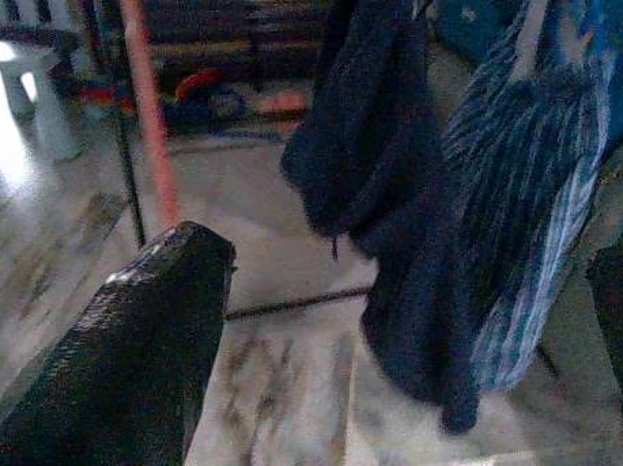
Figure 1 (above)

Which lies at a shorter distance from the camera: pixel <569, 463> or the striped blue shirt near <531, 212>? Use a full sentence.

Between pixel <569, 463> and the striped blue shirt near <531, 212>, the one closer to the camera is the striped blue shirt near <531, 212>.

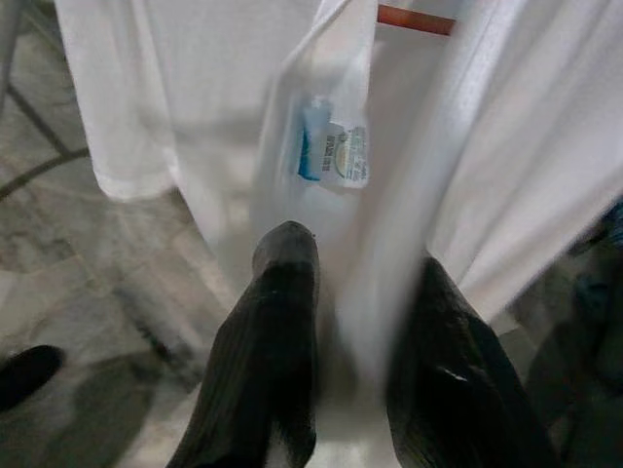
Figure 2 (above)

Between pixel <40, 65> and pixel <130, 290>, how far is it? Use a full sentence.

The straight-line distance between pixel <130, 290> and pixel <40, 65> is 61.8 centimeters.

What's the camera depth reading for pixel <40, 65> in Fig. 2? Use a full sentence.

Pixel <40, 65> in Fig. 2 is at a depth of 93.9 centimeters.

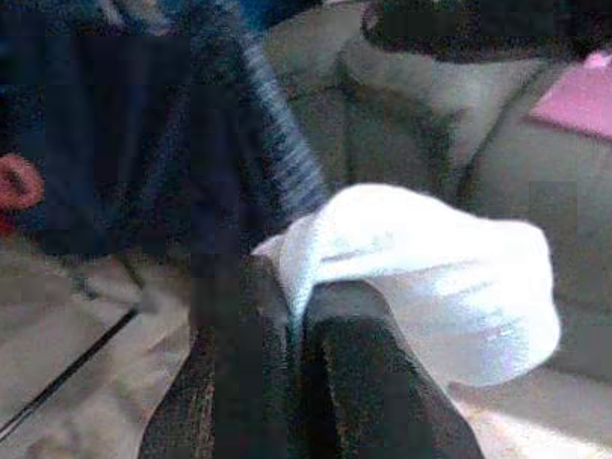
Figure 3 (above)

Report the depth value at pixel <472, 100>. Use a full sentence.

Pixel <472, 100> sits 85.9 centimeters from the camera.

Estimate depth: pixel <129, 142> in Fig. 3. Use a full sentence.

In camera coordinates, pixel <129, 142> in Fig. 3 has a depth of 63.0 centimeters.

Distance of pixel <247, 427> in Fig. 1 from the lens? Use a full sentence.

Looking through the camera, pixel <247, 427> in Fig. 1 is about 88.6 centimeters away.

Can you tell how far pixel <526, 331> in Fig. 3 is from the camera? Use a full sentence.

The range from the camera to pixel <526, 331> in Fig. 3 is 10.8 centimeters.

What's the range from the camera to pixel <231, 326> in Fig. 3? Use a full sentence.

In camera coordinates, pixel <231, 326> in Fig. 3 has a depth of 7.1 centimeters.

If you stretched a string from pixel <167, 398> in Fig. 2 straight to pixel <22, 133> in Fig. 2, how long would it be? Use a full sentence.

Going straight from pixel <167, 398> in Fig. 2 to pixel <22, 133> in Fig. 2 covers 65.6 centimeters.

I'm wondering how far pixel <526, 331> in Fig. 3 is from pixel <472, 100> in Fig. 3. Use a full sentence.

The Euclidean distance from pixel <472, 100> in Fig. 3 to pixel <526, 331> in Fig. 3 measures 79.7 centimeters.

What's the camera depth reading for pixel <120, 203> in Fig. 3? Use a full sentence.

The depth at pixel <120, 203> in Fig. 3 is 64.0 centimeters.

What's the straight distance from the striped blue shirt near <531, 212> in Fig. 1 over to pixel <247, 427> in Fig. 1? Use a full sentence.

The Euclidean distance from the striped blue shirt near <531, 212> in Fig. 1 to pixel <247, 427> in Fig. 1 measures 62.0 centimeters.

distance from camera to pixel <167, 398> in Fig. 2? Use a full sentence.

From where the picture was taken, pixel <167, 398> in Fig. 2 is about 69.5 centimeters away.

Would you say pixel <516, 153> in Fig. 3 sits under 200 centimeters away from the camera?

yes

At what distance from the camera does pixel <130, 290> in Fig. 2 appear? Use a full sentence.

The distance from the camera to pixel <130, 290> in Fig. 2 comes out to 76.2 centimeters.

